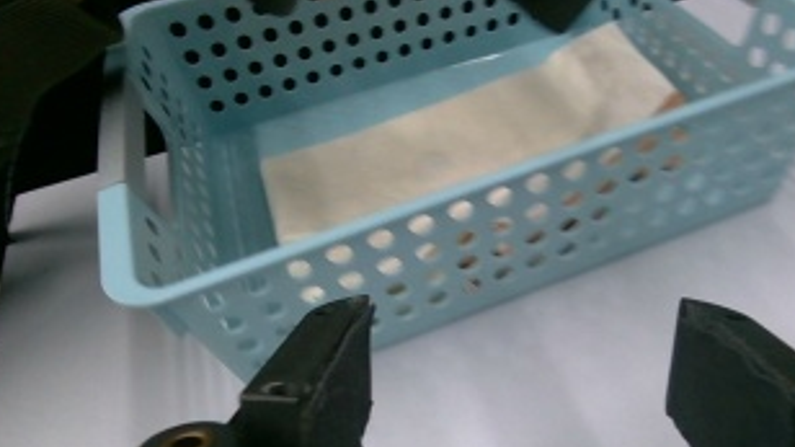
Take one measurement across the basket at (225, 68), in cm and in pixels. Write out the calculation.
Actual span ~ 28.6 cm
Edge pixels: (103, 185), (782, 173)
Span in the image = sqrt((782 - 103)**2 + (185 - 173)**2) = 679 px
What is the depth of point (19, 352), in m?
0.273
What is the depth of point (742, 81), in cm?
27.5
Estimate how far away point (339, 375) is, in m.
0.080
